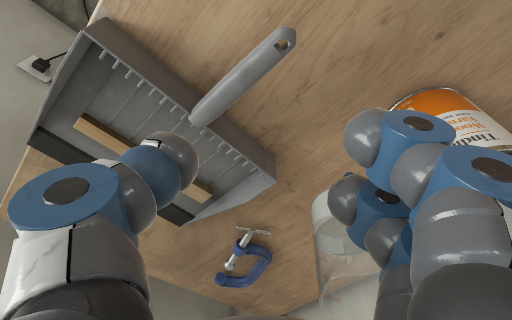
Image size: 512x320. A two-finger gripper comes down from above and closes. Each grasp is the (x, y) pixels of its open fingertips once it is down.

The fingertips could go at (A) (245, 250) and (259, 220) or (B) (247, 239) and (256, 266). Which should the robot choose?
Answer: A

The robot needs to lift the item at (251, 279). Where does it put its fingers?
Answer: [[226, 252], [273, 260]]

